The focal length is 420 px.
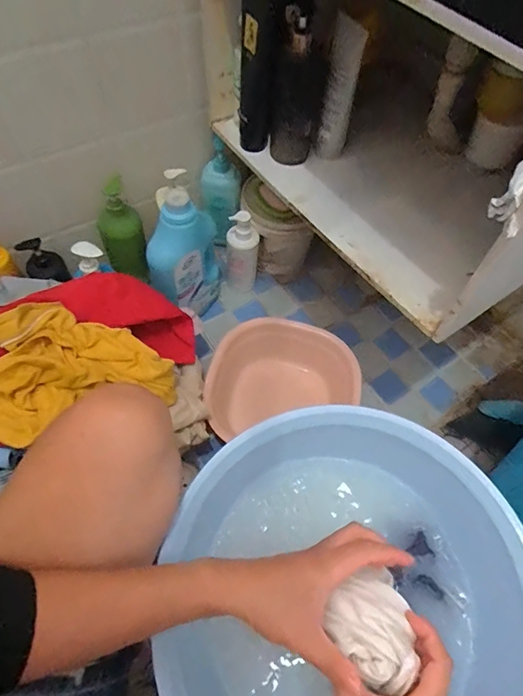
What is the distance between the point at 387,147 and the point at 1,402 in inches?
27.87

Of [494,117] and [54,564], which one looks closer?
[54,564]

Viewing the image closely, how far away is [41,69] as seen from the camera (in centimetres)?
63.0

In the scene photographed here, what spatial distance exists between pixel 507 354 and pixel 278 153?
69.4cm

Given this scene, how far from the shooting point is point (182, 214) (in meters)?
0.720

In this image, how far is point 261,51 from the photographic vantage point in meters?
0.624

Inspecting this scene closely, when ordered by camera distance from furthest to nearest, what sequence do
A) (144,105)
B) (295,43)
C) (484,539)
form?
(144,105) > (295,43) > (484,539)

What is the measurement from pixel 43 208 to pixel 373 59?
0.677 m

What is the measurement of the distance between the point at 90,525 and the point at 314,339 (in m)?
0.594

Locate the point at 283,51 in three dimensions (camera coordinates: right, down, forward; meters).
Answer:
(0.031, -0.428, 0.615)

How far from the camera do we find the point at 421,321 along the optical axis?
557 mm

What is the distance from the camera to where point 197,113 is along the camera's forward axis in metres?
0.836

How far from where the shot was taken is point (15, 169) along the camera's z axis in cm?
72.9

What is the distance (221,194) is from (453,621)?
86.0 cm

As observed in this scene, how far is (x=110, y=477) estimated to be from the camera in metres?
0.349

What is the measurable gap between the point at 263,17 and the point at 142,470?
24.91 inches

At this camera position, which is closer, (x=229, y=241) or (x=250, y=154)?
(x=250, y=154)

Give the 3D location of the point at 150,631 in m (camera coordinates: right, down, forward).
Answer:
(-0.085, 0.218, 0.320)

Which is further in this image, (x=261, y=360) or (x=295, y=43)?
(x=261, y=360)

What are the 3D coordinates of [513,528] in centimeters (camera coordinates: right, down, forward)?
(27.3, 19.6, 45.0)

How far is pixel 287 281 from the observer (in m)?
1.038

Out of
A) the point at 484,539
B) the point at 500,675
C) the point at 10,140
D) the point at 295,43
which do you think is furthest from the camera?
the point at 10,140

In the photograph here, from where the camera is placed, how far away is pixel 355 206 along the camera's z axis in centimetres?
68.3
